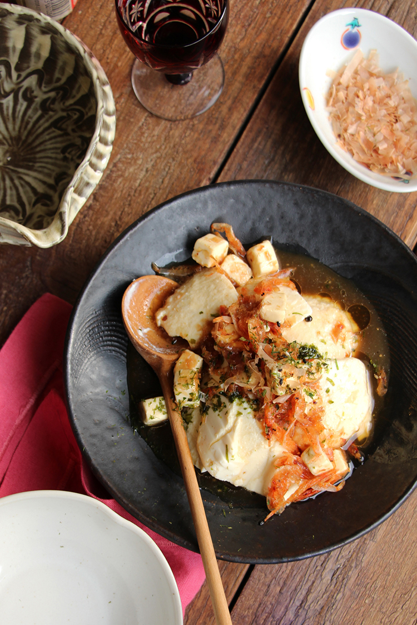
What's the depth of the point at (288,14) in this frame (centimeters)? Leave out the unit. 42.6
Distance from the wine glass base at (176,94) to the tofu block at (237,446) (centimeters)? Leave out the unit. 25.6
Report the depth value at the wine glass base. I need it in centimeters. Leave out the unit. 41.5
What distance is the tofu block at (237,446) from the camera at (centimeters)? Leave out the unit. 36.0
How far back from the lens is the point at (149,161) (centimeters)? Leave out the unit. 41.3
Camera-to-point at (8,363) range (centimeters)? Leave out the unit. 38.6
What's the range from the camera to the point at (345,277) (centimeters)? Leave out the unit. 40.2
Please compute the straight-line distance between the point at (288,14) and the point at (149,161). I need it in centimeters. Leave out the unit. 15.5
